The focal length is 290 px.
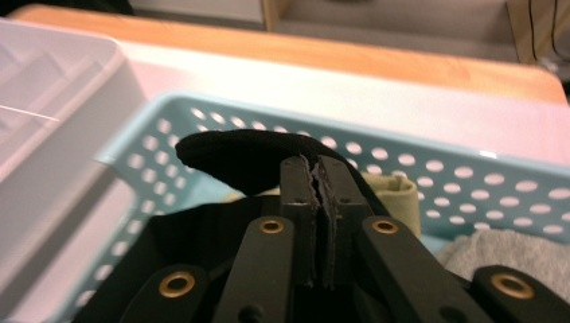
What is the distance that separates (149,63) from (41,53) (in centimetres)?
10.3

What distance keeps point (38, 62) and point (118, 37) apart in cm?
16.9

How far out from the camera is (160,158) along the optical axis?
197 millimetres

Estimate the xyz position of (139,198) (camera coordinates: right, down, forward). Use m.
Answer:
(-0.092, 0.024, 0.186)

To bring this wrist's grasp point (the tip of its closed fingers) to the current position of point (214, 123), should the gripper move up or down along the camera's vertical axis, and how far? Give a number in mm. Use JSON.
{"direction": "up", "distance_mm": 33}

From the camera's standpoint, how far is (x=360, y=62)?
359 millimetres

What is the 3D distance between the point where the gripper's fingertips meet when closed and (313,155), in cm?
1.5

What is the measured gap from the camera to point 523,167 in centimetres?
14.3

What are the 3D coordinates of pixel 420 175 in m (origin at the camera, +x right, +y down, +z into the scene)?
(0.079, 0.008, 0.170)

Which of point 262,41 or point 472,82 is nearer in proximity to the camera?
point 472,82

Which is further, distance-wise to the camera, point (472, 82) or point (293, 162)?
point (472, 82)

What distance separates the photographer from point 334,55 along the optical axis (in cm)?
37.0

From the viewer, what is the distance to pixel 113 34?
43.2 cm

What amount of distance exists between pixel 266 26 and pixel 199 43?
116.0cm

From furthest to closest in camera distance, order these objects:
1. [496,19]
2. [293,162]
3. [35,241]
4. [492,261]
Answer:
[496,19]
[492,261]
[35,241]
[293,162]

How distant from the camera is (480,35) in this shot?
1.35 m

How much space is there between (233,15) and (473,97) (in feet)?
4.60

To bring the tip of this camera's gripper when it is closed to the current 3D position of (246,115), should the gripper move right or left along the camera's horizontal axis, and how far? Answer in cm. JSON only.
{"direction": "left", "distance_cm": 3.2}

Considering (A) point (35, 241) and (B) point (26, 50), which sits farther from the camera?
(B) point (26, 50)

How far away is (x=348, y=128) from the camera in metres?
0.16

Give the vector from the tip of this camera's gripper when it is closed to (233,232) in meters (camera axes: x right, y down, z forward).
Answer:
(-0.041, 0.038, 0.070)

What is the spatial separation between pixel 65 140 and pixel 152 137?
0.217 ft

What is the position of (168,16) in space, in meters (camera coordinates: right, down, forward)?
(-0.615, -0.770, 1.549)

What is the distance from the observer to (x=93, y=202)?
15.7cm

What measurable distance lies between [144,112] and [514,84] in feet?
1.23

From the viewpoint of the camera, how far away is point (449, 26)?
1407mm

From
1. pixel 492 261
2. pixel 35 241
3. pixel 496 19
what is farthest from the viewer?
pixel 496 19
